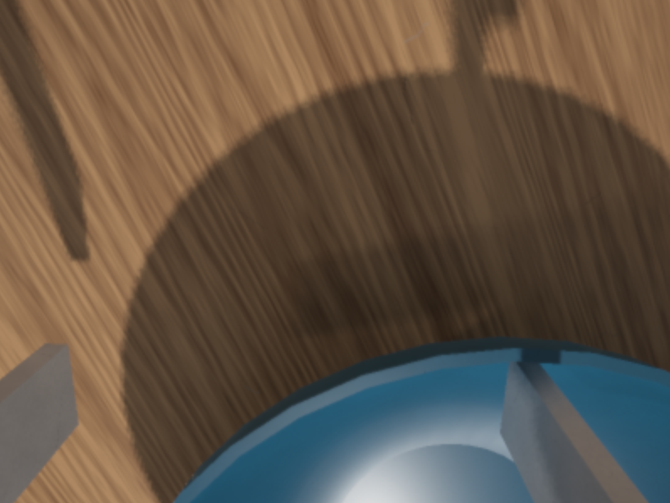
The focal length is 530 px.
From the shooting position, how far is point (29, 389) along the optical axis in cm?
10.9

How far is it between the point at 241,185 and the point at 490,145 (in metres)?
0.070

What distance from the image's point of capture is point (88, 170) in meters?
0.147

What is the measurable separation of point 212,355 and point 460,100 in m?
0.103

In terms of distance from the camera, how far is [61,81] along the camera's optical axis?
141mm

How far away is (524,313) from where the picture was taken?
0.527ft

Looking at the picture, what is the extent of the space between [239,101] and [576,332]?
0.121m

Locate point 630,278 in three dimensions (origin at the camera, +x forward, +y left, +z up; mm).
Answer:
(159, -90, -8)

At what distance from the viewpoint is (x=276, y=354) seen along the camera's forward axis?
0.162 m

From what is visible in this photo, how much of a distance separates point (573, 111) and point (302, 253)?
85 millimetres

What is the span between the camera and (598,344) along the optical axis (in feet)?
0.537

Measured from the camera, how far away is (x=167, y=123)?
0.475 ft

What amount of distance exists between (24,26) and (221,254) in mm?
76

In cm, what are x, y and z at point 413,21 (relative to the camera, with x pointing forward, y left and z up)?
(14.0, -2.0, 6.0)

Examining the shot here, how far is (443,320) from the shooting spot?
0.161 metres

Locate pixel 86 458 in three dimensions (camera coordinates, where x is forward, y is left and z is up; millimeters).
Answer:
(169, 79, -66)

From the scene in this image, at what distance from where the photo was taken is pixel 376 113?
0.145 m
